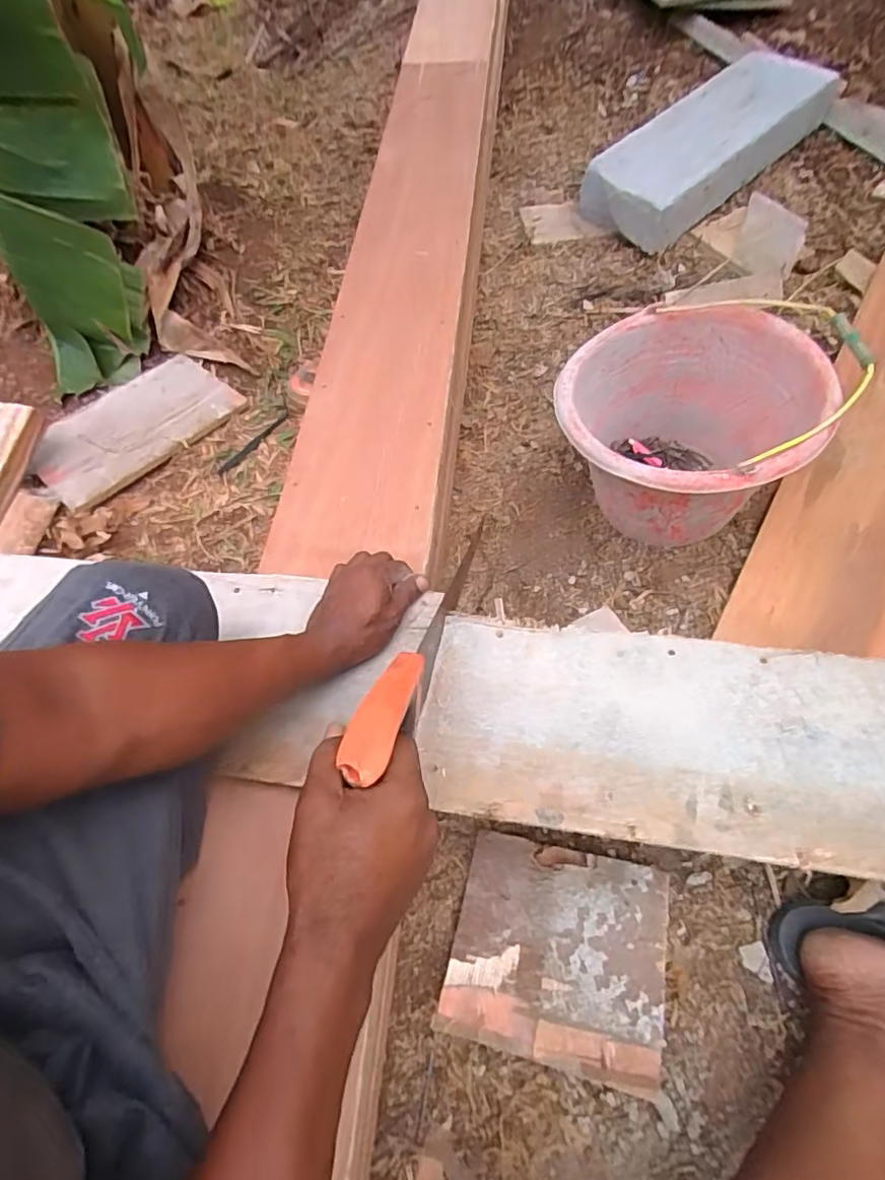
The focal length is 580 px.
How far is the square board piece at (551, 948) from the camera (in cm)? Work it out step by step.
Edges: (452, 943), (665, 992)
Actual size ≈ 20.7 cm
Size in the image = sqrt((665 - 452)^2 + (992 - 943)^2) = 219 px
Distance from the camera = focal length * actual size / size in the image = 580 * 20.7 / 219 = 54.8 cm
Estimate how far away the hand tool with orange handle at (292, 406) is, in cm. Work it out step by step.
Edges: (313, 361), (222, 476)
Actual size ≈ 22.9 cm
Size in the image = sqrt((313 - 222)^2 + (476 - 361)^2) = 147 px
Distance from the camera = focal length * actual size / size in the image = 580 * 22.9 / 147 = 90.4 cm
